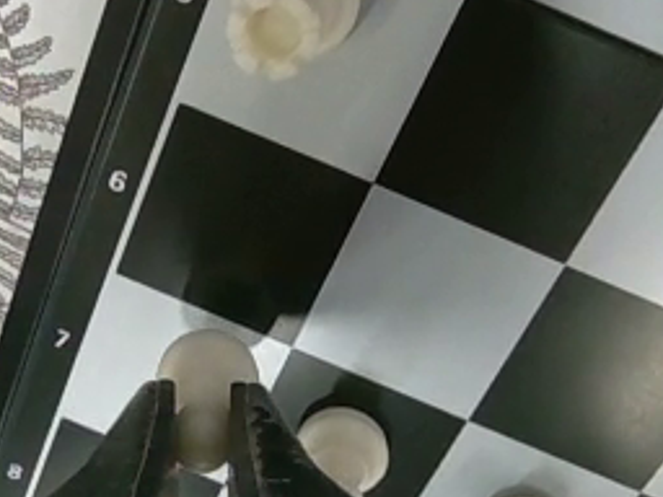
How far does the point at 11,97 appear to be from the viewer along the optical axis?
0.555 feet

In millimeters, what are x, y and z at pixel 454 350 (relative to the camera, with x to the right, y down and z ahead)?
(19, 16, 165)

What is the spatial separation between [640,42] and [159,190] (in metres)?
0.072

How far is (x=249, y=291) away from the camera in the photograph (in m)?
0.163

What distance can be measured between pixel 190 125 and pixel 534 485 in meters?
0.084

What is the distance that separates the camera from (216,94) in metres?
0.150

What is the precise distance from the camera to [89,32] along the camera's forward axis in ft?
0.538

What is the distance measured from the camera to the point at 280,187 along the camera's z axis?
6.13 inches

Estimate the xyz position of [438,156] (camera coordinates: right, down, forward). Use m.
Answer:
(0.015, -0.013, 0.152)

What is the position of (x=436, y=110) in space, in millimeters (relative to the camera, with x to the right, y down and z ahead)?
(15, -20, 149)

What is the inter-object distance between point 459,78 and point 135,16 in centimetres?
4.7

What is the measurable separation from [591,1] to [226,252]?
6.4 centimetres

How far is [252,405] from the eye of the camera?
13.5cm

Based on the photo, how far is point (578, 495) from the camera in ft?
0.575

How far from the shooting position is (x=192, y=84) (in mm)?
150

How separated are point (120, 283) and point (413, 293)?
4.7cm

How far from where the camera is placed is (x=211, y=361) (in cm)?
15.3

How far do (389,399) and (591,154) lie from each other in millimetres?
51

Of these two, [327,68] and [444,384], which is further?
[444,384]
